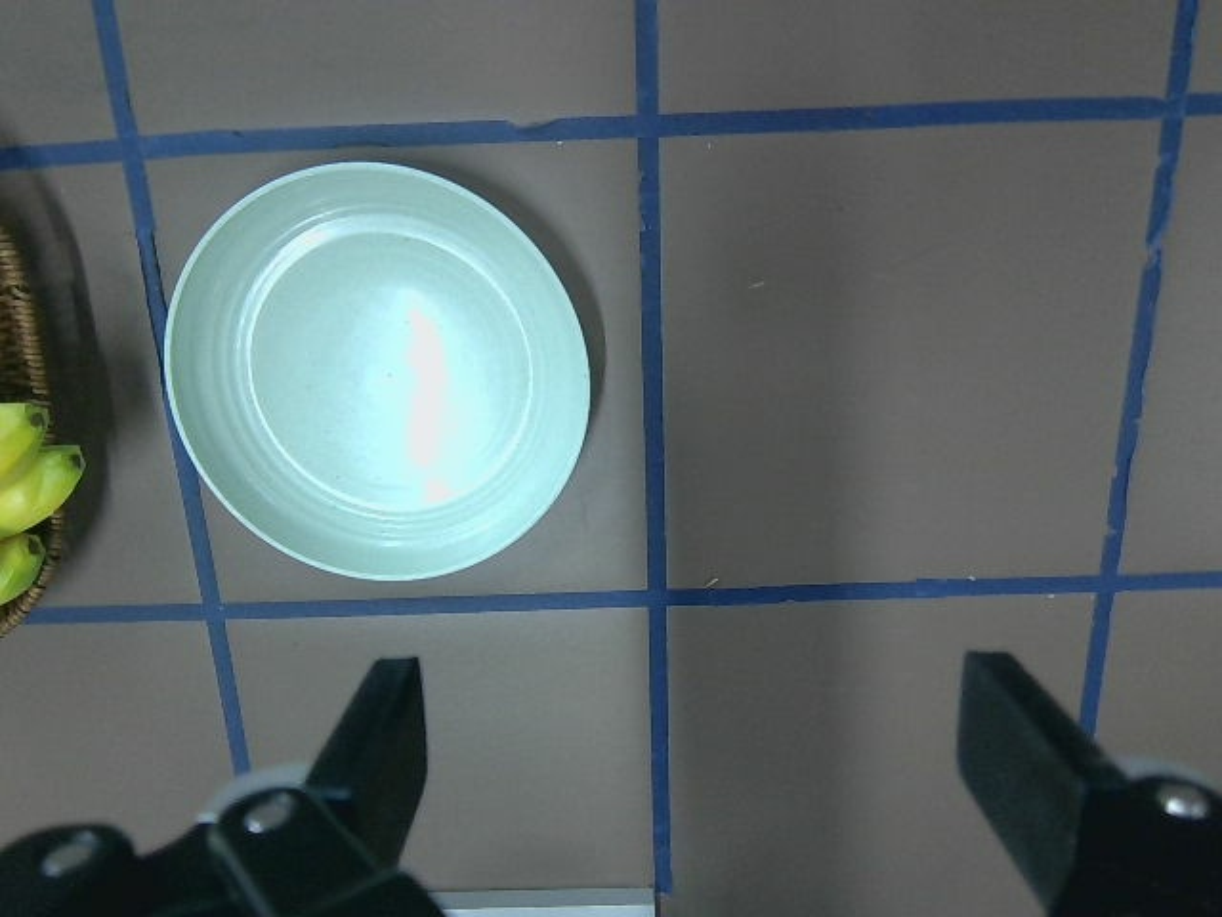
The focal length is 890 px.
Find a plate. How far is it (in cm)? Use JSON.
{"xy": [379, 367], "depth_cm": 43.5}
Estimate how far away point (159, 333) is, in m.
0.43
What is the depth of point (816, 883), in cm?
53.5
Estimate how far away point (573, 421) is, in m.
0.43
